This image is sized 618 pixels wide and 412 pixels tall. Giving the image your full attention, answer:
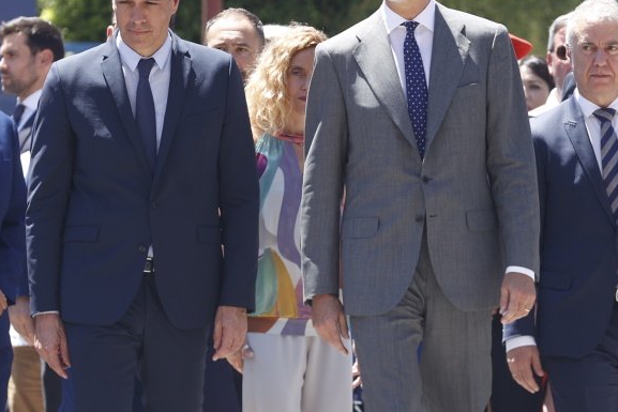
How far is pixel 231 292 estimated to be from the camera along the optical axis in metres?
18.1

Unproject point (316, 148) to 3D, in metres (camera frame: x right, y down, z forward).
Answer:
(0.03, -0.20, 17.01)

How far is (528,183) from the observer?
16992 mm

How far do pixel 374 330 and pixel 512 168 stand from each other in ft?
2.49

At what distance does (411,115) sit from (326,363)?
109 inches

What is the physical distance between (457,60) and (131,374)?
6.10 ft

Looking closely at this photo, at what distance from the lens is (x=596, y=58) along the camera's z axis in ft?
60.1

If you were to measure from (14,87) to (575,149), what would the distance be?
622 cm

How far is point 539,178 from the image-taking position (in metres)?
18.5

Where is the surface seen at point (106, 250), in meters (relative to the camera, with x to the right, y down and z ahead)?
(-0.72, 0.16, 17.88)

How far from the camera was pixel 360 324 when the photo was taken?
1686 cm

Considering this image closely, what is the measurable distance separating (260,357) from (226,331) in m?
1.44

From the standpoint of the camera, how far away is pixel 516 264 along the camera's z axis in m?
16.7

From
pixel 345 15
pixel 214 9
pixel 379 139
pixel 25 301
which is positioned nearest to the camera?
pixel 379 139

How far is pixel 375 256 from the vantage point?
16764 millimetres

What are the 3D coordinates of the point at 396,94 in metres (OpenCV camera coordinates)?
(0.30, -0.38, 16.98)

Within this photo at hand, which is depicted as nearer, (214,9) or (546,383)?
(546,383)

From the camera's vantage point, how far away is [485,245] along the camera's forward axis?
55.8 feet

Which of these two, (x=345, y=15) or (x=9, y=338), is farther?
(x=345, y=15)

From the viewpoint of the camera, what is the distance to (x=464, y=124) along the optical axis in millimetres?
17000

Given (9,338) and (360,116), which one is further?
(9,338)

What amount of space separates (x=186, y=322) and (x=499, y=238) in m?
1.48

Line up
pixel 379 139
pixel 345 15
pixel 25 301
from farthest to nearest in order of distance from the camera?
pixel 345 15 > pixel 25 301 > pixel 379 139
